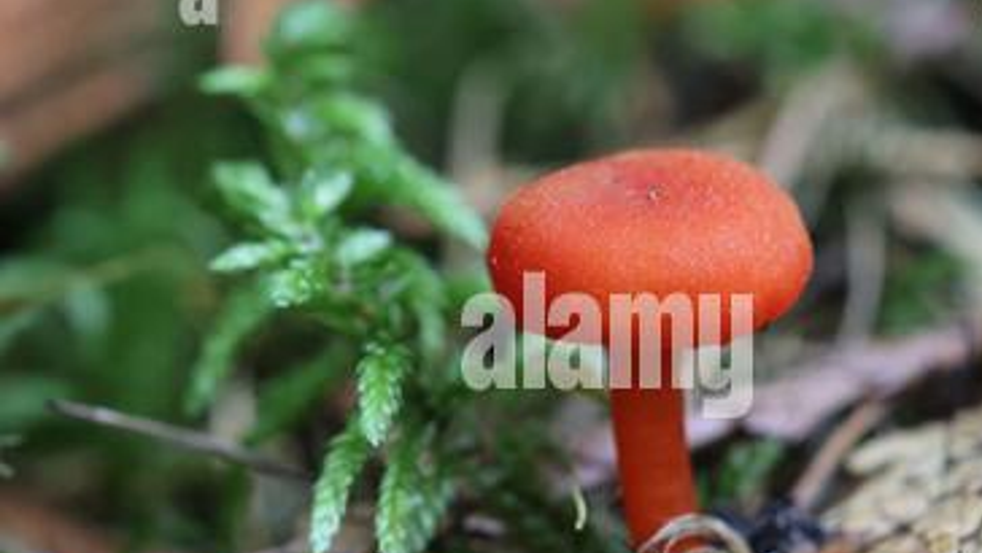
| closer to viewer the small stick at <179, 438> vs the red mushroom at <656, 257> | the red mushroom |
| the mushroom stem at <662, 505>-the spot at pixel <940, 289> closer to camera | the mushroom stem at <662, 505> |
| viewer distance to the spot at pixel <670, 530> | 0.121 meters |
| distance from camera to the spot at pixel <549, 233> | 0.109 meters |
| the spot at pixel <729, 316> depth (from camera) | 0.109 meters |
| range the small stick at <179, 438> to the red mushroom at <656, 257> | 0.038 meters |
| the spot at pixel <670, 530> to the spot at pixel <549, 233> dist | 0.021 meters |
